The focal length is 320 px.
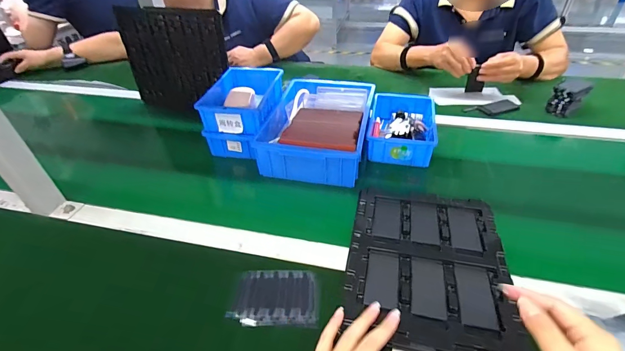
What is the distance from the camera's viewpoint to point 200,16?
2.373ft

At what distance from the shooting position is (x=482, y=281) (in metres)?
0.44

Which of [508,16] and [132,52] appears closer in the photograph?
[132,52]

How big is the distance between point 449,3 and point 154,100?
0.93 meters

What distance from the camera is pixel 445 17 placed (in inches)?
40.20

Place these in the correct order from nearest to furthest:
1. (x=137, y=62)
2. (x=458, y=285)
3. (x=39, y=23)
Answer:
1. (x=458, y=285)
2. (x=137, y=62)
3. (x=39, y=23)

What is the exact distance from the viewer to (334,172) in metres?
0.59

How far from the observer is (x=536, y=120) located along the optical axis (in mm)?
762

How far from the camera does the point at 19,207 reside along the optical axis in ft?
2.04

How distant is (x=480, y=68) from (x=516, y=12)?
312mm

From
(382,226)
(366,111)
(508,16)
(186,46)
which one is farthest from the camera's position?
(508,16)

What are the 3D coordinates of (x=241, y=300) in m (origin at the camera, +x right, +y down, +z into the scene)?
(-0.096, 0.169, 0.438)

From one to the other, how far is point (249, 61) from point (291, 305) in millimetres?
853

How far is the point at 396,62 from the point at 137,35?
73.9 centimetres

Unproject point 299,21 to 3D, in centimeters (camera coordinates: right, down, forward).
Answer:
(-4.1, -49.8, 104.1)

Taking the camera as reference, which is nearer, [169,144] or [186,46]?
[186,46]

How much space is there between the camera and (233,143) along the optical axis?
26.62 inches

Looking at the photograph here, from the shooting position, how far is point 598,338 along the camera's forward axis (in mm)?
255

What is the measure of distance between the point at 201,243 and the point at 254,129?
242 millimetres

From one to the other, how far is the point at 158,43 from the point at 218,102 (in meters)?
0.28

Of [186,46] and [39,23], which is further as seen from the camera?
[39,23]

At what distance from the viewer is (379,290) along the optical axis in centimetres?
43.2

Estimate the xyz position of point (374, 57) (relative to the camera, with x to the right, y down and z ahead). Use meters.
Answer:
(0.202, -0.385, 1.050)
